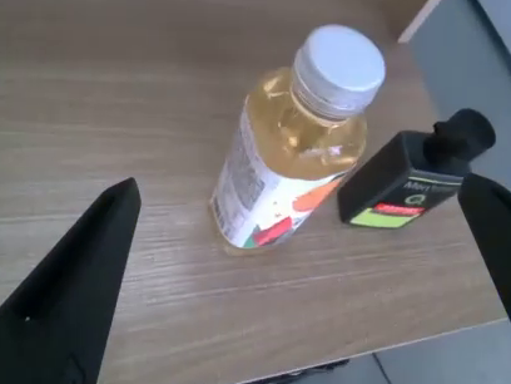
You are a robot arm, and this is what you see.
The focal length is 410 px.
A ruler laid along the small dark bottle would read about 0.14 m.
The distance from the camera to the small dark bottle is 0.30 m.
